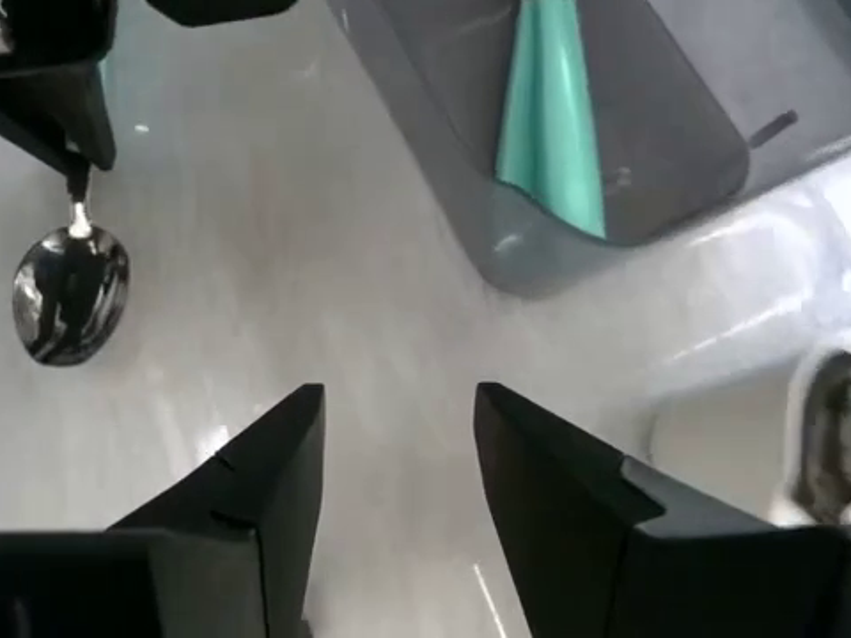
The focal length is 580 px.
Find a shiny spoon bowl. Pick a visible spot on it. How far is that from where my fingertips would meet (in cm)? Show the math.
Where the fingertips would meet: pixel (416, 419), depth ≈ 10.9 cm
Shiny spoon bowl: pixel (71, 275), depth ≈ 20.9 cm
Forward = object depth - fingertip depth = 20.9 - 10.9 = 10.0 cm
Right of the fingertips ≈ -11.5 cm
Down from the fingertips ≈ -3.5 cm
Straight-line distance = sqrt(forward^2 + right^2 + down^2) = sqrt(10.0^2 + (-11.5)^2 + (-3.5)^2) = 15.6 cm
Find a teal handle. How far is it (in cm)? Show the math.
Location: (548, 165)
Opposite edges: (503, 123), (592, 116)
Apparent span = sqrt((592 - 503)^2 + (123 - 116)^2) = 89 px
Physical span ≈ 3.2 cm
Depth = focal length * physical span / apparent span = 580 * 3.2 / 89 = 20.9 cm
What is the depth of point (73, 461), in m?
0.21
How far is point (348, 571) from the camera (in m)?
0.20
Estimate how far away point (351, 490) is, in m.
0.21
